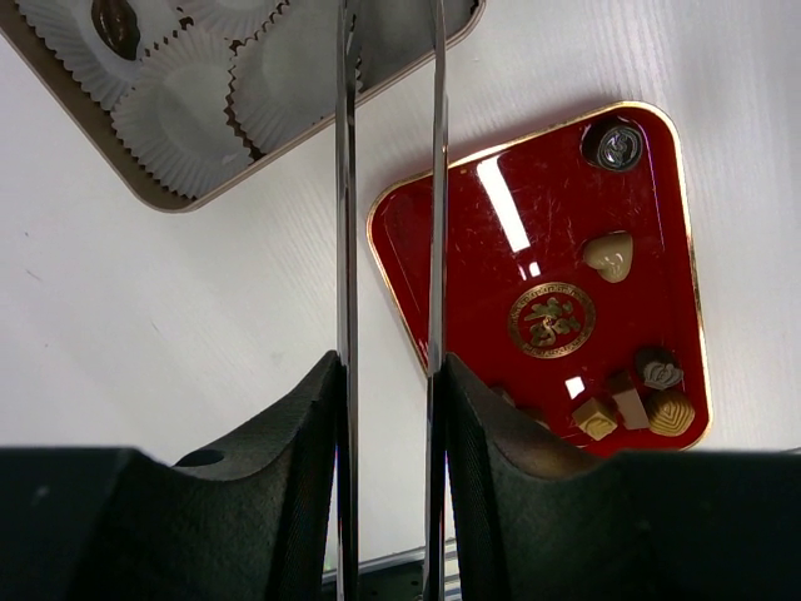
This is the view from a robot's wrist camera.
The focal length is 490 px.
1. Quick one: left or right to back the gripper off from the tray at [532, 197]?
Left
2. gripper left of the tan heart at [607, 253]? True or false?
True
